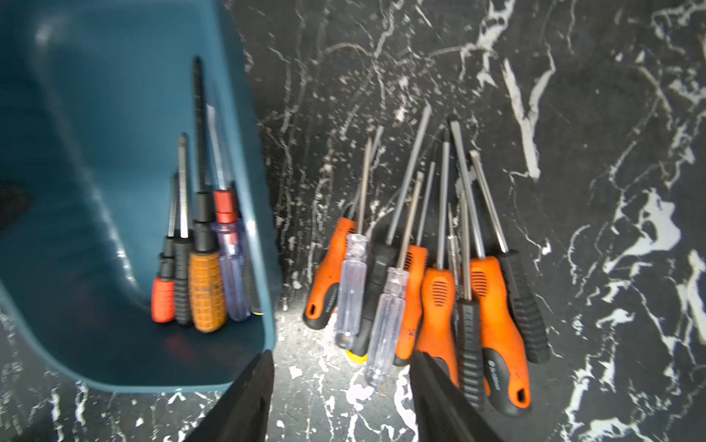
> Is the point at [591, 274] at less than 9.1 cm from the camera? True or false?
False
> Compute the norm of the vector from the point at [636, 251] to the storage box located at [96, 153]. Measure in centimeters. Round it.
39 cm
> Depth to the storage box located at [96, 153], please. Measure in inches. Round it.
7 in
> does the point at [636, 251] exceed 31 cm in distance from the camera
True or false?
False
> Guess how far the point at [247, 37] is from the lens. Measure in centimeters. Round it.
20 cm
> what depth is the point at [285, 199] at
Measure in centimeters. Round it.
21 cm
